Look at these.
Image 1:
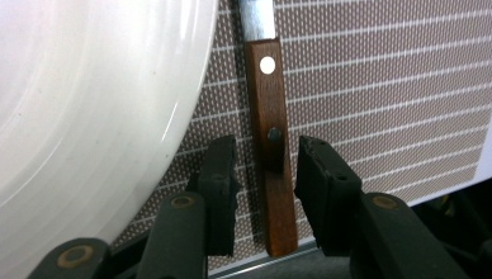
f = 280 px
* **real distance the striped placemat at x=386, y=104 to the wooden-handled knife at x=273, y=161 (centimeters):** 7.6
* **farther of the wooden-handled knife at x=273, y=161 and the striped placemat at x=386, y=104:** striped placemat
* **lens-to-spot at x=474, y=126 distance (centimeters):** 16.1
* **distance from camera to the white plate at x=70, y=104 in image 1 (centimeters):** 7.2
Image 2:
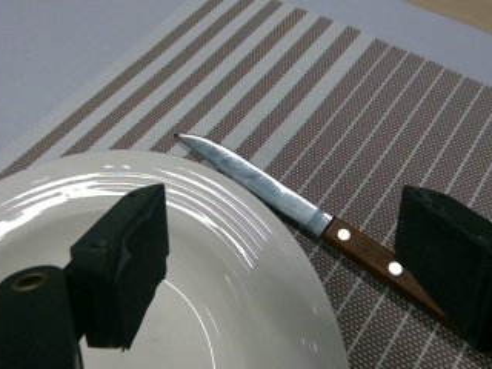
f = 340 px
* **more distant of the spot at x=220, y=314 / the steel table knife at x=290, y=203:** steel table knife at x=290, y=203
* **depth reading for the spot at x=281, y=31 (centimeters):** 24.7
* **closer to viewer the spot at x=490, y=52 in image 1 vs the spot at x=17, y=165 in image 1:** spot at x=17, y=165 in image 1
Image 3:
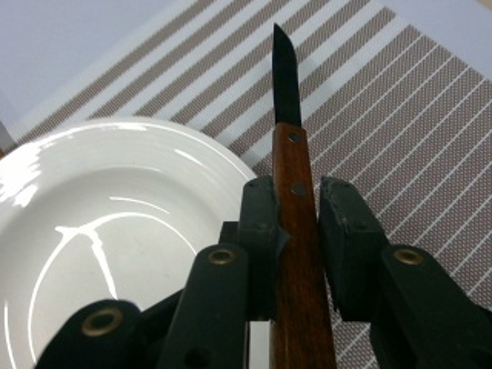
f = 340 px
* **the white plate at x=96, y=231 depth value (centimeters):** 20.8
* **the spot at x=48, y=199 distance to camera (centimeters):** 20.2
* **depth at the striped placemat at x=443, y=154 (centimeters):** 19.7
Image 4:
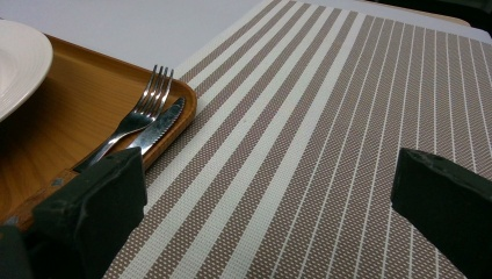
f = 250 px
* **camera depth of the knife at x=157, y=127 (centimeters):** 18.6
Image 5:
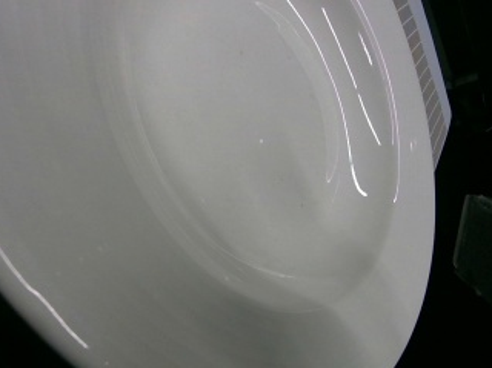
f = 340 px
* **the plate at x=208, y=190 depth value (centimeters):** 11.1
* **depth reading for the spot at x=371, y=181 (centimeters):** 16.5
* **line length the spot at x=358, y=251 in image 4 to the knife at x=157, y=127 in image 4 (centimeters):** 15.3
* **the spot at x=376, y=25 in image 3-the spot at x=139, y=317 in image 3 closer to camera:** spot at x=139, y=317 in image 3
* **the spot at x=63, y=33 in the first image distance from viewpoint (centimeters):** 7.1
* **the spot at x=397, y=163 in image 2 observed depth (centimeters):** 18.7
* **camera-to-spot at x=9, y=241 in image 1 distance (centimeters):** 7.2
